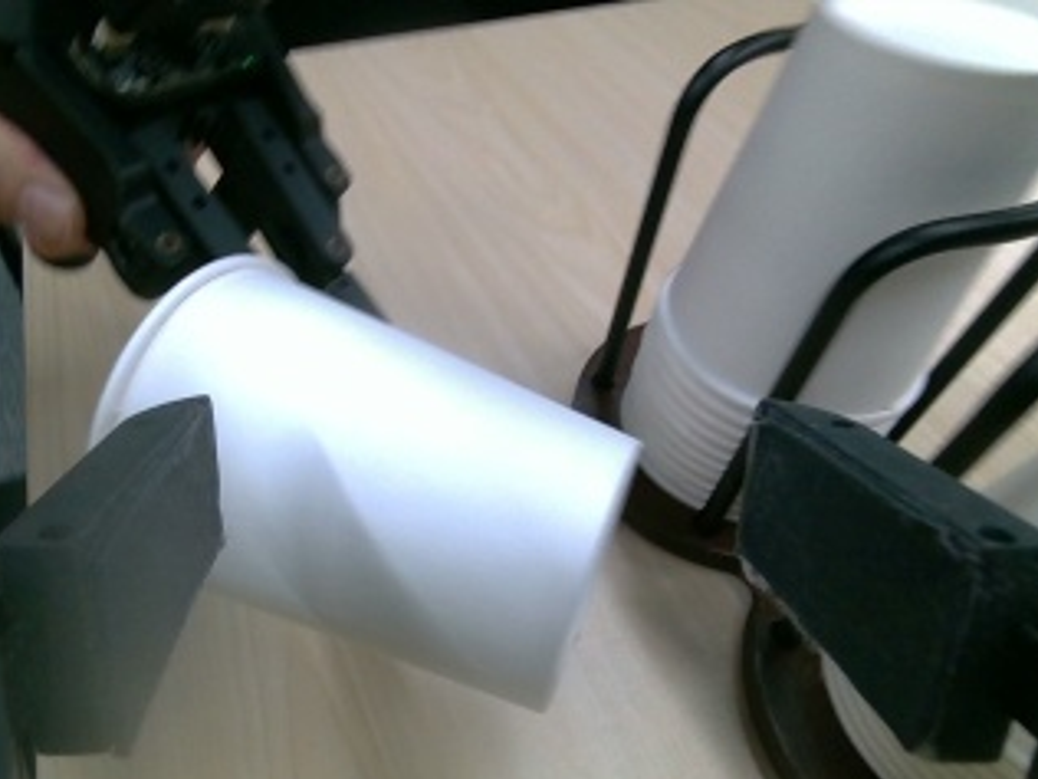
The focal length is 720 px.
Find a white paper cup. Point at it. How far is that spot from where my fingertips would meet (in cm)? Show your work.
Where the fingertips would meet: pixel (472, 435), depth ≈ 11.2 cm
White paper cup: pixel (425, 488), depth ≈ 12.4 cm
Forward = object depth − fingertip depth = 12.4 − 11.2 = 1.2 cm
Right of the fingertips ≈ -0.7 cm
Down from the fingertips ≈ 1.0 cm
Distance = √(forward² + right² + down²) = √(1.2² + (-0.7)² + 1.0²) = 1.7 cm
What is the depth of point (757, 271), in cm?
17.4
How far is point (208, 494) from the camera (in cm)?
9.0
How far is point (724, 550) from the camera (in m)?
0.220
